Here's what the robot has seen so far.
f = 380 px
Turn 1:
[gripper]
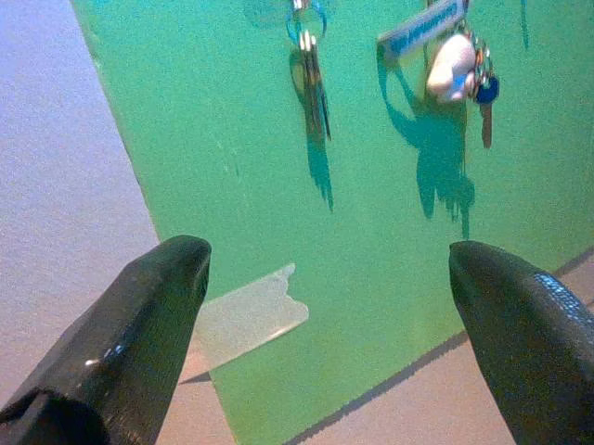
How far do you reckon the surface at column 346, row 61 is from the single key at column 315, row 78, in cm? I'd say 2.5 cm.
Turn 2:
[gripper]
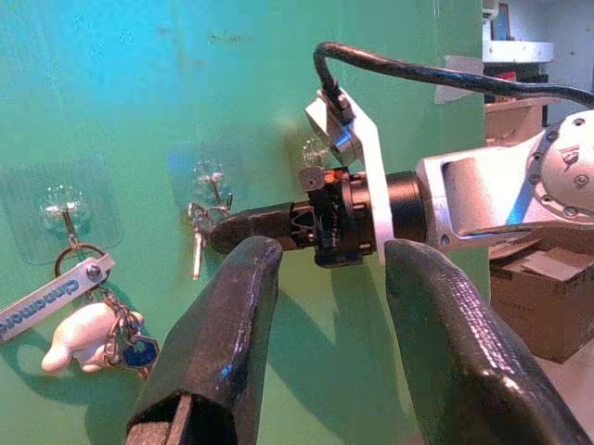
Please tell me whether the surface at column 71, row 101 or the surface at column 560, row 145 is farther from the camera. The surface at column 71, row 101 sits farther back.
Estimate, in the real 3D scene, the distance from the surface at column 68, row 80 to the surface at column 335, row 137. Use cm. 15.8 cm
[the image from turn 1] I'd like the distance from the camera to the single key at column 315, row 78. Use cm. Depth: 21.6 cm.
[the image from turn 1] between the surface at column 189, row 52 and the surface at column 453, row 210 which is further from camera I think the surface at column 453, row 210.
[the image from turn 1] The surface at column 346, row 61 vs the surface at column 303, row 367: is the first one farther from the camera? no
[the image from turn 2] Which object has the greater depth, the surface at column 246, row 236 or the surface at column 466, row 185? Farther: the surface at column 246, row 236
